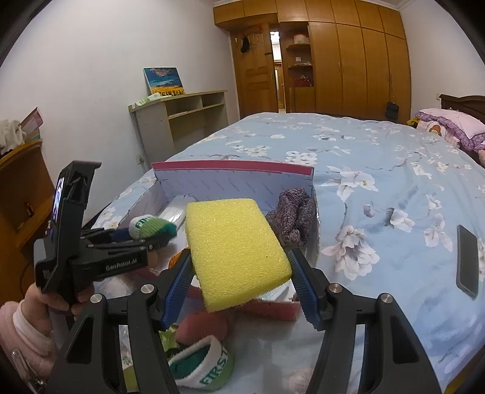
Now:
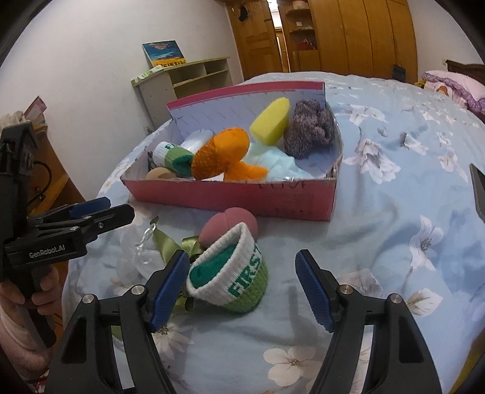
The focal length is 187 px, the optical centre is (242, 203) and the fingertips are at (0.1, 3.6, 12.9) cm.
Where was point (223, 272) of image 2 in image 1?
[195, 373]
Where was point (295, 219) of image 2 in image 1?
[262, 318]
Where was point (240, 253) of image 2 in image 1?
[209, 360]
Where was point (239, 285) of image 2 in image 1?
[208, 378]
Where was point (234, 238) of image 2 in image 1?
[204, 345]
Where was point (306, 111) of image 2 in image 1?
[288, 207]
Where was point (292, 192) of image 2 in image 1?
[259, 305]
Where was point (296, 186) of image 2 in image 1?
[264, 304]
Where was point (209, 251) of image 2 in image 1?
[183, 353]
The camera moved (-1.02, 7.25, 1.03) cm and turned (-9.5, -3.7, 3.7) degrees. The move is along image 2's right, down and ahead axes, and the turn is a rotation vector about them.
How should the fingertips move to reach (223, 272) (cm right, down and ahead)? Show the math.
In image 1: (195, 373)
Lens distortion: too large to triangulate
Estimated depth ≈ 10.5 cm
Right of the camera ≈ -1.1 cm
Down from the camera ≈ 4.1 cm
Offset = (right, down, depth) - fingertips = (-1.1, 4.1, 10.5) - (0.1, 3.6, 12.9) = (-1.2, 0.5, -2.4) cm
Is that point where the fingertips would close? yes
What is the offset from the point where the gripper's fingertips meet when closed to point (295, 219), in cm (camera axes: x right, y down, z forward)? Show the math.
In image 1: (262, 318)
Lens distortion: too large to triangulate
Estimated depth ≈ 17.1 cm
Right of the camera = (x - centre x) × depth / focal length = (295 - 242) × 17.1 / 187 = 4.8 cm
Down from the camera = (y - centre y) × depth / focal length = (219 - 203) × 17.1 / 187 = 1.5 cm
Offset = (right, down, depth) - fingertips = (4.8, 1.5, 17.1) - (0.1, 3.6, 12.9) = (4.7, -2.1, 4.2) cm
Is that point where the fingertips would close? no
